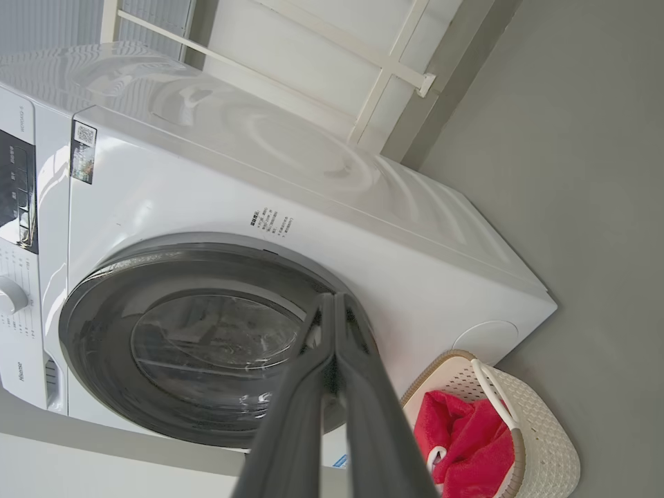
(1) Tell me which of the control panel located at 1,180 and the door located at 95,325 is more distant from the lens.
Solution: The door
(2) am i right that the point at 207,115 is further from camera than the point at 570,119
Yes or no?
Solution: No
(3) Find the distance between the point at 169,374 and the camera. (in cm)
Solution: ~55.6 cm
(4) Depth reading at the point at 345,274 in cm?
Solution: ~45.6 cm
(5) How far from the camera would you say the point at 568,89 is in cm?
Solution: ~72.6 cm
(6) Give me the depth of the point at 419,265. (in cm)
Solution: ~46.4 cm
(7) For this image, determine the depth of the point at 61,23. (in cm)
Solution: ~105.4 cm
